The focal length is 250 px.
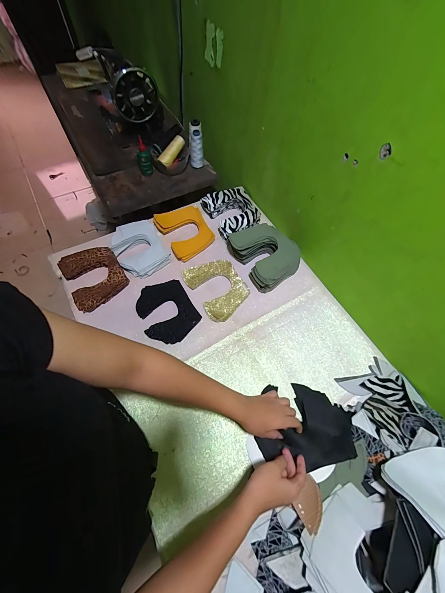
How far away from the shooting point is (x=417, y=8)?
0.320m

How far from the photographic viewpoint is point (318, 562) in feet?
1.221

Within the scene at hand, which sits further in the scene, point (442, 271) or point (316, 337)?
point (316, 337)

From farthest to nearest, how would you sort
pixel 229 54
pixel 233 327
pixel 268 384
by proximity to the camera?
1. pixel 229 54
2. pixel 233 327
3. pixel 268 384

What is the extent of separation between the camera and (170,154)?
812 mm

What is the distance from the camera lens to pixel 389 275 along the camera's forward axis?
0.502 meters

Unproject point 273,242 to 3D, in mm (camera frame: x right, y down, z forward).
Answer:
(136, -146, 666)

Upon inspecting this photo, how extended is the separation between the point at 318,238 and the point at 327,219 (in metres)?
0.059

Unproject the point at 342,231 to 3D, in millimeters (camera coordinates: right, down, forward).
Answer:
(270, -145, 556)

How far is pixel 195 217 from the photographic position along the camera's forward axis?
0.732 meters

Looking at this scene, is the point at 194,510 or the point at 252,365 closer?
the point at 194,510

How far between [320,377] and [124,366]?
443 mm

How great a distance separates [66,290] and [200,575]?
62.0 centimetres

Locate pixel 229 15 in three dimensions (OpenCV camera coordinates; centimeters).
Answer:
(1.9, -70.4, 62.2)

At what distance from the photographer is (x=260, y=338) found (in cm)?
60.4

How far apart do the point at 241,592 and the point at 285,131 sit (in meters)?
0.898

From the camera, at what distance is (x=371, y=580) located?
1.205 feet

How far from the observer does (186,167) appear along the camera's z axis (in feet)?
2.869

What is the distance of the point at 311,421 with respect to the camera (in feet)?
1.601

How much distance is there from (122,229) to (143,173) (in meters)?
0.271

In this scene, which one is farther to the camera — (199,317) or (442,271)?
(199,317)

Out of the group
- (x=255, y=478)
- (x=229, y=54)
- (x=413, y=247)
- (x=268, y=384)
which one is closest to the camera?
(x=255, y=478)

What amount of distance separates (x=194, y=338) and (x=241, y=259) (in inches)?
10.20
